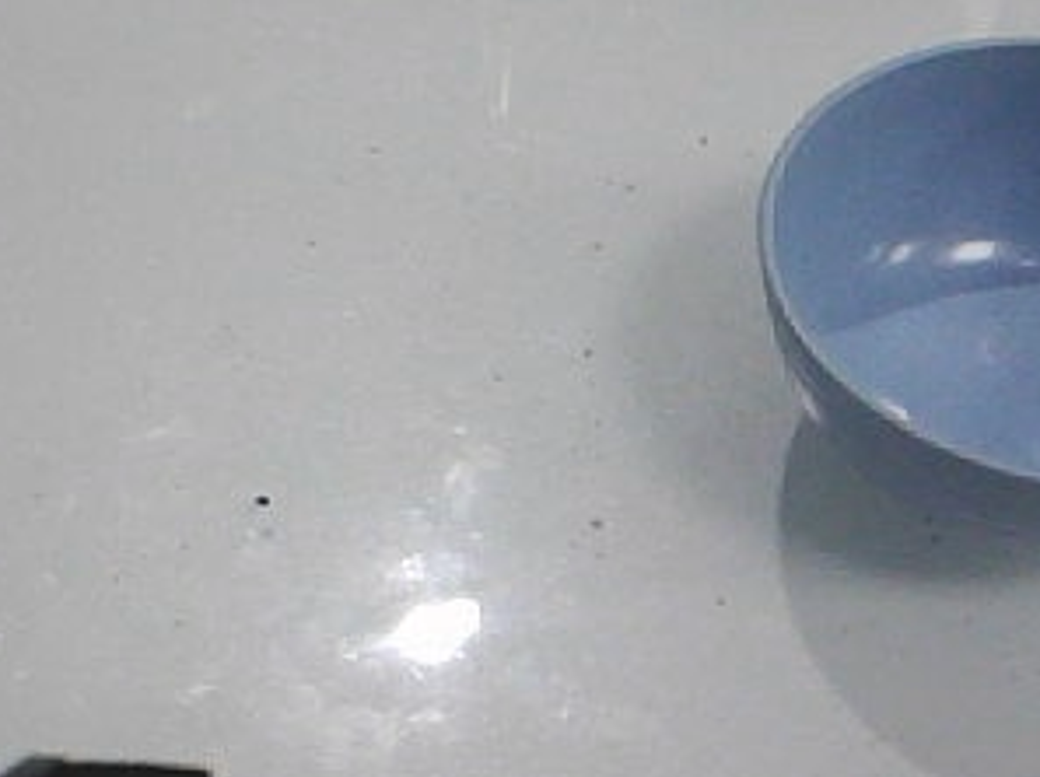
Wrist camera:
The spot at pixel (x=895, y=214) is 21mm above the table.
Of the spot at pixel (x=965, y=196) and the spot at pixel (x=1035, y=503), the spot at pixel (x=965, y=196) is lower.
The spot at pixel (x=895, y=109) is 46mm above the table.
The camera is 324mm above the table.
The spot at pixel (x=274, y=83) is 0mm above the table.
